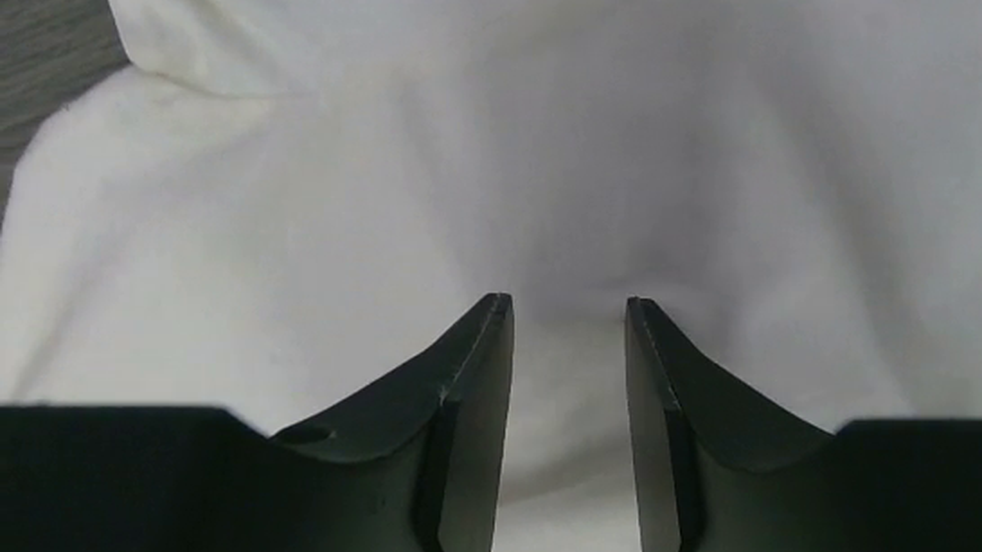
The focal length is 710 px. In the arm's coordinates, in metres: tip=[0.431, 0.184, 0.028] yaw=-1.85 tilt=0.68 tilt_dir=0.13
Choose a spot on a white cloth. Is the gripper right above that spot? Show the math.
White cloth: at (794, 72)
Where the gripper would land: (578, 303)
Offset right in the image ~ 0.042 m
Offset up in the image ~ 0.052 m
Image right, in the arm's axes = (cos(yaw), sin(yaw)) = (cos(-1.85), sin(-1.85)) = (-0.276, -0.961)
Image up, in the arm's axes = (-sin(yaw), cos(yaw)) = (0.961, -0.276)
Move = offset right * image right + offset up * image up = 0.042 * (-0.276, -0.961) + 0.052 * (0.961, -0.276) = (0.038, -0.055) m
Target = tip + move = (0.431, 0.184) + (0.038, -0.055) = (0.469, 0.129) m
Length of the move = sqrt(0.038**2 + (-0.055)**2) = 0.067 m
Lined up (within 0.02 m)? 0.067 >= 0.02, so no
